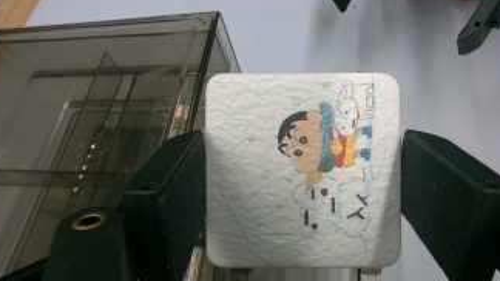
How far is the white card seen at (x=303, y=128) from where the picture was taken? 0.097 metres or so.
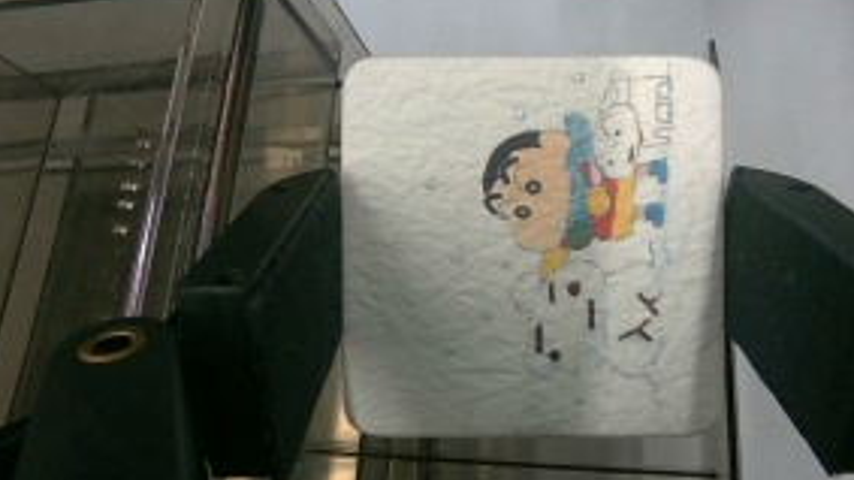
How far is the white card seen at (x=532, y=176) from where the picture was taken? 0.096 metres or so.
